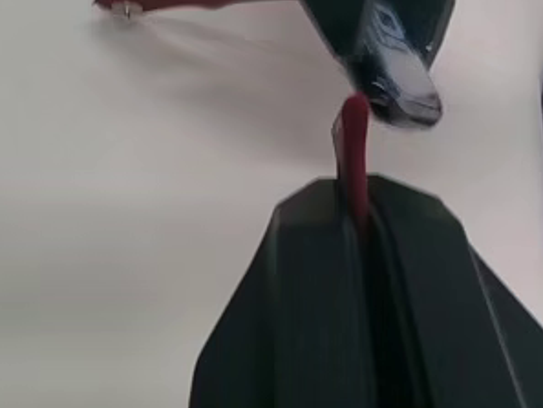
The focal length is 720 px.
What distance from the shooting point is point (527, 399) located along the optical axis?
0.209ft

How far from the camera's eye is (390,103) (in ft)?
0.504

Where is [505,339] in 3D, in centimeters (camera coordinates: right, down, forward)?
(2.1, 1.2, 6.8)

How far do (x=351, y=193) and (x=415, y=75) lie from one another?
0.281 ft

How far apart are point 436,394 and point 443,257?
1.6 cm

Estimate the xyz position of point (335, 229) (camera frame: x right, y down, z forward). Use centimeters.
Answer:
(0.7, 0.3, 7.6)

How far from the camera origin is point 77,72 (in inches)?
8.44

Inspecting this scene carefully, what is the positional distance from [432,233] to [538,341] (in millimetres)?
15

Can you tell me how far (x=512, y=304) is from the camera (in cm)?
7.2

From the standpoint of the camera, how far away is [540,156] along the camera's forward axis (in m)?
0.276

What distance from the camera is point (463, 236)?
0.076 metres

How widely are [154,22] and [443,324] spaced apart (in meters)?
0.187

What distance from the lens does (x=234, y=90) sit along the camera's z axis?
0.759 ft

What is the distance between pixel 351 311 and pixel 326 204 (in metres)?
0.018

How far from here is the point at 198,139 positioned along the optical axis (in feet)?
0.718

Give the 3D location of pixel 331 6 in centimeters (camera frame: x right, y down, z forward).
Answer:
(1.2, -3.9, 14.2)

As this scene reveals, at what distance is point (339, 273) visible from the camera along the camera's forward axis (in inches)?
2.80
